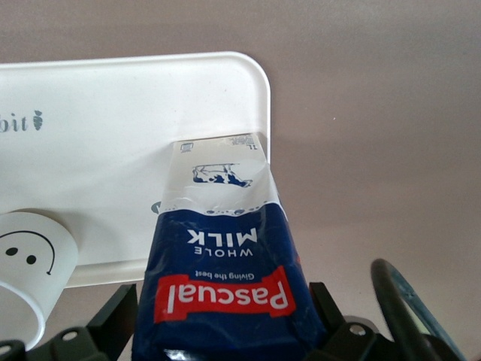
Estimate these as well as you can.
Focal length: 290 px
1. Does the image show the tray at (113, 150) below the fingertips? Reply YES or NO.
NO.
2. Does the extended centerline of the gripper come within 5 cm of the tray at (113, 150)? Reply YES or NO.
NO.
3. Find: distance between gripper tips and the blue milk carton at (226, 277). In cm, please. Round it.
4
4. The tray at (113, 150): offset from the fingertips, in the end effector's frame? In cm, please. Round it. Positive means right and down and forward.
-10, -8, 11
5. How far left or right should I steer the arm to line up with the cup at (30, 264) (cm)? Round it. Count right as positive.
-16
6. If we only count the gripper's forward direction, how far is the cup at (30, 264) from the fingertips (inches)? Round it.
3
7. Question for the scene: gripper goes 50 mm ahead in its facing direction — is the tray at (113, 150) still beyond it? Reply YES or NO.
YES.
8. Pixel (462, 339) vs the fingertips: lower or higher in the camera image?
Lower.
